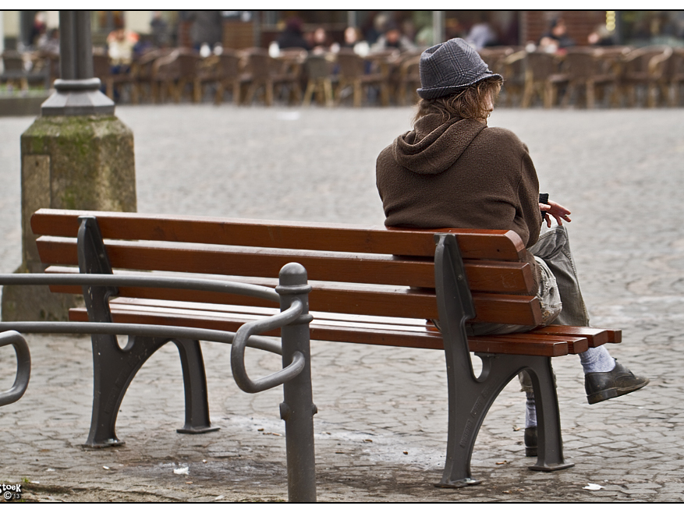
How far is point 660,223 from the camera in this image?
17.8m

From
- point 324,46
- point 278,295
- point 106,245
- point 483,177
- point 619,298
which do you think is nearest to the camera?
point 278,295

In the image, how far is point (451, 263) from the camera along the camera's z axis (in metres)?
7.10

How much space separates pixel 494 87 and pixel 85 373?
391cm

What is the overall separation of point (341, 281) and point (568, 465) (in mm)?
966

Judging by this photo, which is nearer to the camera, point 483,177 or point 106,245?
point 483,177

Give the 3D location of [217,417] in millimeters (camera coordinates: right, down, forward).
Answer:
(-499, 644, 9386)

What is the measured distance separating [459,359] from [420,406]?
7.43 feet

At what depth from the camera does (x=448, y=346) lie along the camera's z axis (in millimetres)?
7299

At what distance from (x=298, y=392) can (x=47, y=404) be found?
11.9ft

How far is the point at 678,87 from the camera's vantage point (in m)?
41.6

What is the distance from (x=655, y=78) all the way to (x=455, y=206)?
3166 cm

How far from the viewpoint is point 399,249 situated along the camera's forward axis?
737cm

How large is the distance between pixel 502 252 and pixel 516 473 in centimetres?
101

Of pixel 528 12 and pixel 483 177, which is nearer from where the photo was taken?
pixel 483 177

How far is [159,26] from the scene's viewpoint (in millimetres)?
67720

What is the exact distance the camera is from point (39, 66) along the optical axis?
169 feet

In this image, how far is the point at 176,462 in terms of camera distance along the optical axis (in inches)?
321

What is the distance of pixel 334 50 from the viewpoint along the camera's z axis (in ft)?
162

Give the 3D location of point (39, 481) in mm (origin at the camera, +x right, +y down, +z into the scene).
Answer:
(-991, 737, 7686)

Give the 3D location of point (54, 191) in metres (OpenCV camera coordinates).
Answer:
(-1.51, -0.34, 12.34)

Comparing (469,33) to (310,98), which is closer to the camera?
(310,98)

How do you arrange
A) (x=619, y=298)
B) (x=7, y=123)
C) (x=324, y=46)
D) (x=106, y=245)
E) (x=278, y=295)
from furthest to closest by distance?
(x=324, y=46), (x=7, y=123), (x=619, y=298), (x=106, y=245), (x=278, y=295)
